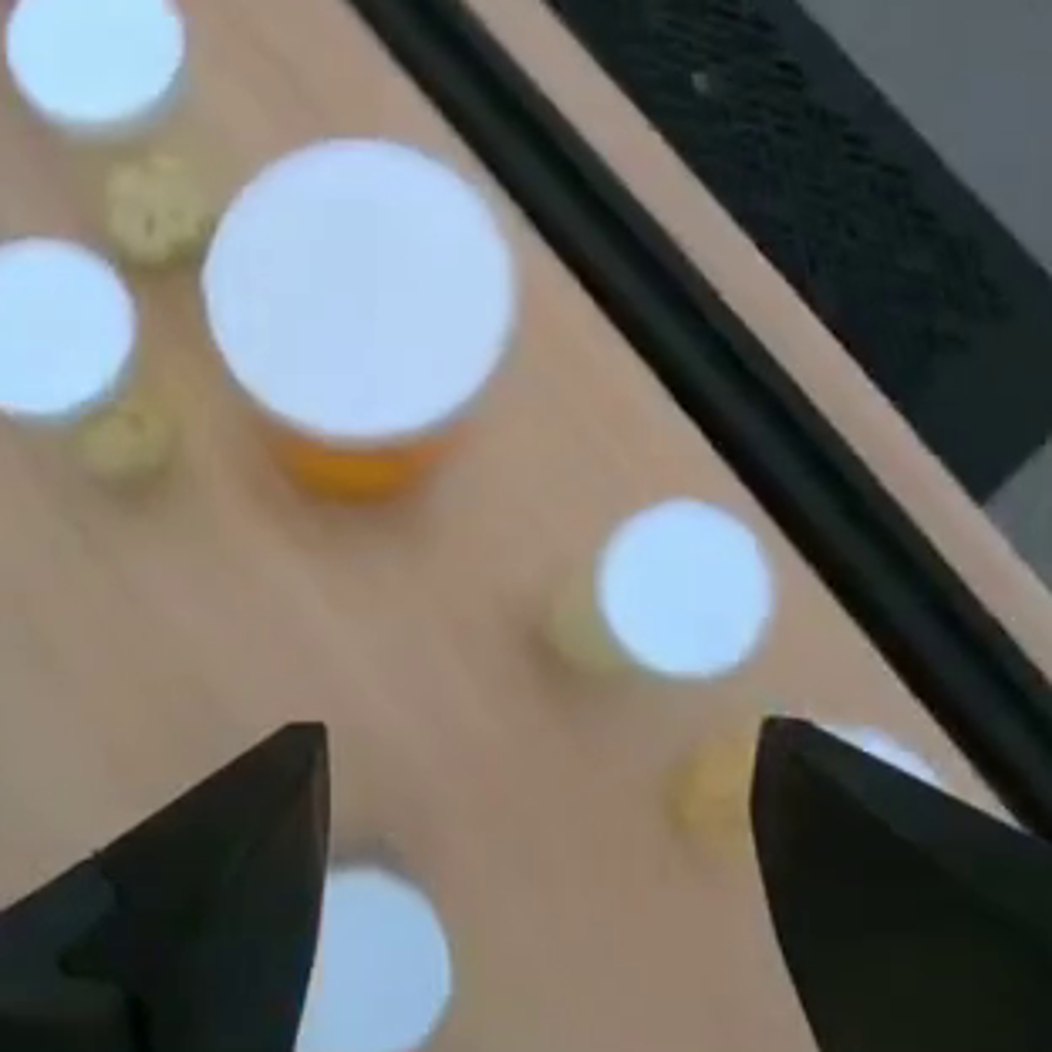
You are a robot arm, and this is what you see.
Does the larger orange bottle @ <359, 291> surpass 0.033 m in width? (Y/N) Y
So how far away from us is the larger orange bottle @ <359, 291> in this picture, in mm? ~158 mm
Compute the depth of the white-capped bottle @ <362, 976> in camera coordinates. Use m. ~0.150 m
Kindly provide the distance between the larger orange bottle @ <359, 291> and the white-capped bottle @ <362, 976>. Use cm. ~9.7 cm
